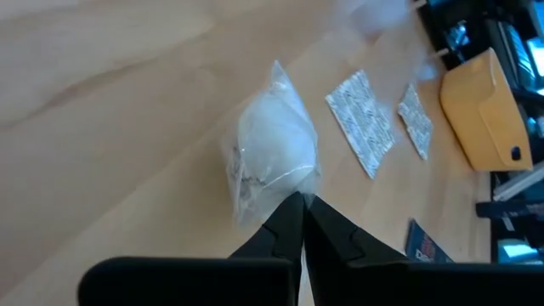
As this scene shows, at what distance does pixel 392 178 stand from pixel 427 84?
247 millimetres

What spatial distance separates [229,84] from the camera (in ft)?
0.579

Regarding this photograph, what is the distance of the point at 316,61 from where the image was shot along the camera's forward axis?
0.250 meters

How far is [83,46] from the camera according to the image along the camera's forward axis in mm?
125

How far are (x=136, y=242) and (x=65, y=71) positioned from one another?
80 mm

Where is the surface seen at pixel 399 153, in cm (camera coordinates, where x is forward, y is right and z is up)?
(32.1, 14.6, 0.3)

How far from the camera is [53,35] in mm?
118

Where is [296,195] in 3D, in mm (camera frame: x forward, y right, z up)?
(102, 8, -15)

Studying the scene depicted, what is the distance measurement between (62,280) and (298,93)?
0.601 ft

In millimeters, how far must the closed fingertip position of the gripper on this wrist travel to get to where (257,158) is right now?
25

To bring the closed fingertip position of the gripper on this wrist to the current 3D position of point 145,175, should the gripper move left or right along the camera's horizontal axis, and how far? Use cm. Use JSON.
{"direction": "left", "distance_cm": 7.1}

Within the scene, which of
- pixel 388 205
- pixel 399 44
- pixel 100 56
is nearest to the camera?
pixel 100 56

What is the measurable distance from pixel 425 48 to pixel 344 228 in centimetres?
54.1

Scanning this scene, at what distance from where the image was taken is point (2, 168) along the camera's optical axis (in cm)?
9.8

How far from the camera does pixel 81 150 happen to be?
0.377ft

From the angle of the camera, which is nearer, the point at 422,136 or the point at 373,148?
the point at 373,148

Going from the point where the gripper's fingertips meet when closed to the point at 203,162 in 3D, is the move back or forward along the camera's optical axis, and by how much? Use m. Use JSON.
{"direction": "forward", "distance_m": 0.042}

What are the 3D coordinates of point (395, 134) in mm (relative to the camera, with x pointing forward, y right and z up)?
(327, 145, 25)

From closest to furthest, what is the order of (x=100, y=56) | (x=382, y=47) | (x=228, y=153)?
(x=100, y=56), (x=228, y=153), (x=382, y=47)

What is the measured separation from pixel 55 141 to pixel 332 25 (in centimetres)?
26.6

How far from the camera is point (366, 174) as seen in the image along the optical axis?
26.2cm

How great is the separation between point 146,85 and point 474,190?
0.571 meters

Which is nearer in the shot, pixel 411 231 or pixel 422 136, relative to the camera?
pixel 411 231

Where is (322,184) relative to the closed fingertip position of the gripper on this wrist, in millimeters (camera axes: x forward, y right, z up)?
(106, 28, -3)

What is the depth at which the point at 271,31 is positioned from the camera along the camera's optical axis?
217mm

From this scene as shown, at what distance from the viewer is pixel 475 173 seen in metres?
0.530
